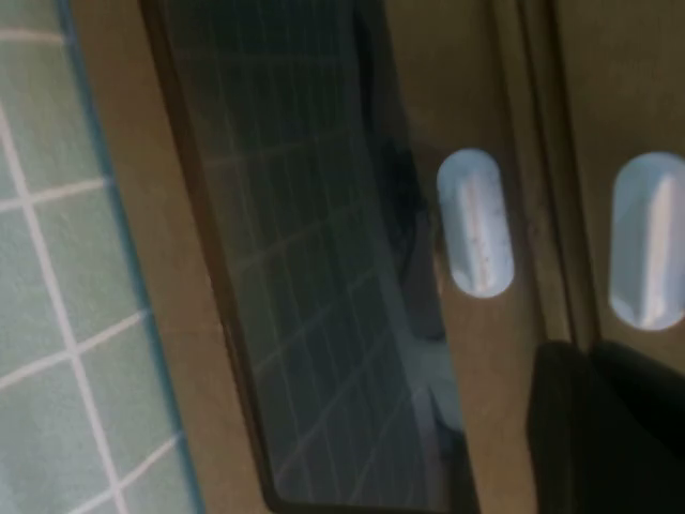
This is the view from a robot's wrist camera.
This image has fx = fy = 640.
### Camera distance of point (633, 171) (inches)?
roughly 5.7 inches

### Could you estimate how far point (73, 459) is from the camera (inches)?
roughly 8.2 inches

### Along the camera's depth axis, how much farther is point (122, 169) than point (465, 38) (inches)?
roughly 2.2 inches

### What's the distance from my viewpoint to point (467, 226) (inches)?
roughly 6.4 inches

### how far is it point (152, 410) to point (467, 226)
Answer in inches.
roughly 5.5 inches

### How far off is point (152, 410) from whoever took this picture (inches)?
roughly 9.3 inches

### In this picture, how far from the camera is point (675, 99) (inches)?
roughly 5.5 inches

### If I drew a straight line from point (73, 459) to point (122, 169), how long would it be (inches)?
roughly 3.7 inches

